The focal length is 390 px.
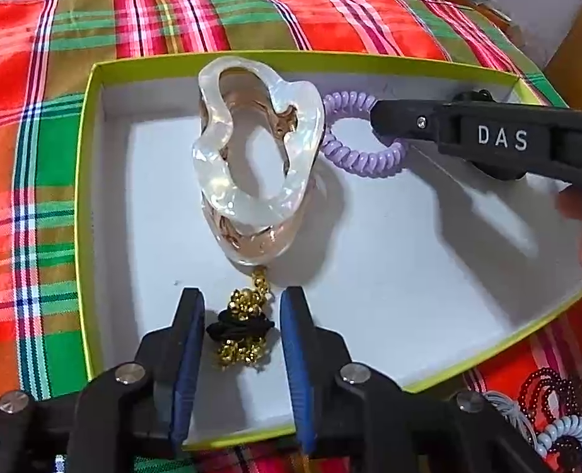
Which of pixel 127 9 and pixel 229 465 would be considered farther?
pixel 127 9

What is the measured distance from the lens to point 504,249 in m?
0.186

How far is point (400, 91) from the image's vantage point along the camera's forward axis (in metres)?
0.212

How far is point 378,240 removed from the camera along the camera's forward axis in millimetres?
167

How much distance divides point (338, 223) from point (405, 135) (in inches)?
2.15

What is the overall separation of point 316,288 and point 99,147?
0.105m

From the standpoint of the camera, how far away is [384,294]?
15.5 cm

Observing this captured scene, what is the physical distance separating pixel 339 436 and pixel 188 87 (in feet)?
0.516

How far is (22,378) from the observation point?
10.3 cm

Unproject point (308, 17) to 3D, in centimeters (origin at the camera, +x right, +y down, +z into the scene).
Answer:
(1.6, -14.8, 23.6)

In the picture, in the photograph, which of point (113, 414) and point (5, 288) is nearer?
point (113, 414)

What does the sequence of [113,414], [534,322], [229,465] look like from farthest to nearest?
[534,322] > [229,465] > [113,414]

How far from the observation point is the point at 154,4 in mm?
217

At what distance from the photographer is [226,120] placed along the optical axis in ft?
0.445

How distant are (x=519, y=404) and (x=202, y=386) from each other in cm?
14.3

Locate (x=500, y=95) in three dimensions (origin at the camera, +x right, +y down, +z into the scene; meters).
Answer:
(0.158, -0.097, 0.242)

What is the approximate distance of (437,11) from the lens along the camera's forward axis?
33.0cm
